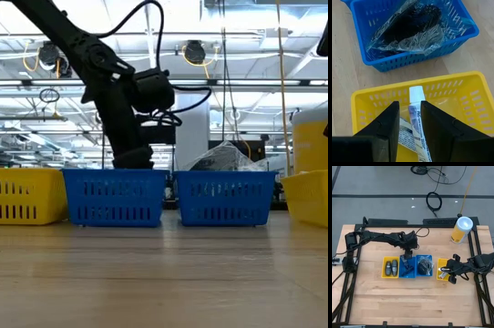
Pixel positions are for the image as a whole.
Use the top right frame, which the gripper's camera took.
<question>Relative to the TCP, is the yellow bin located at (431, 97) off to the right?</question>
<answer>yes</answer>
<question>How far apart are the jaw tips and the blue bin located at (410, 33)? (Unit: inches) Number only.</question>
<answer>4.4</answer>
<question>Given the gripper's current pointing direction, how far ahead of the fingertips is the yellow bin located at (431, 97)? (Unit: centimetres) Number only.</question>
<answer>8.6</answer>
